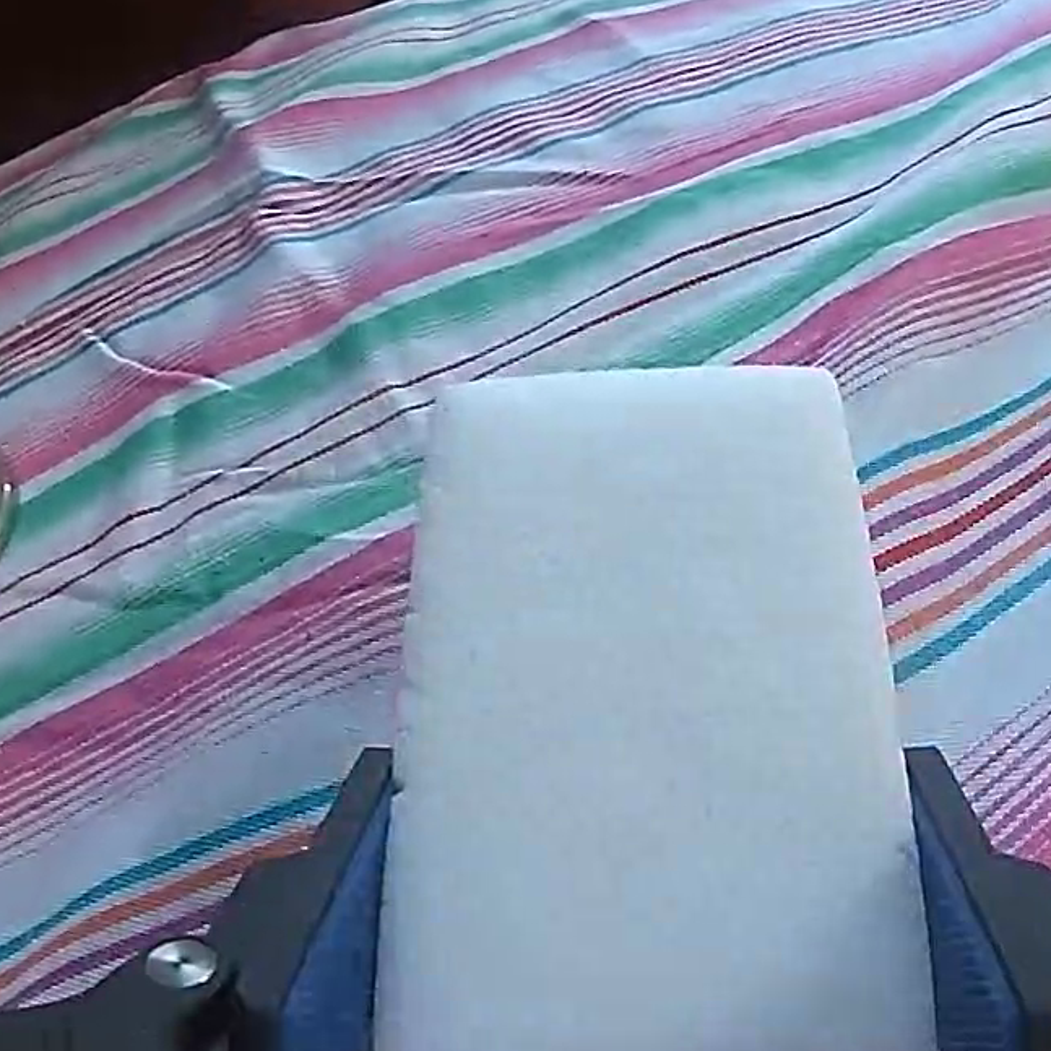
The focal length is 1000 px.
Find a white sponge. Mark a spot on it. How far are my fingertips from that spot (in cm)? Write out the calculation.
Where the fingertips would meet: at (654, 777), depth ~ 12.9 cm
White sponge: at (644, 730), depth ~ 10.7 cm
Ahead = object depth - fingertip depth = 10.7 - 12.9 = -2.2 cm
Right of the fingertips ~ -0.1 cm
Down from the fingertips ~ -1.2 cm
Distance = sqrt(ahead**2 + right**2 + down**2) = sqrt((-2.2)**2 + (-0.1)**2 + (-1.2)**2) = 2.5 cm
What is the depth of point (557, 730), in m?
0.108
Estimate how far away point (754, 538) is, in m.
0.123
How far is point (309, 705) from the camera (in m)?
0.144
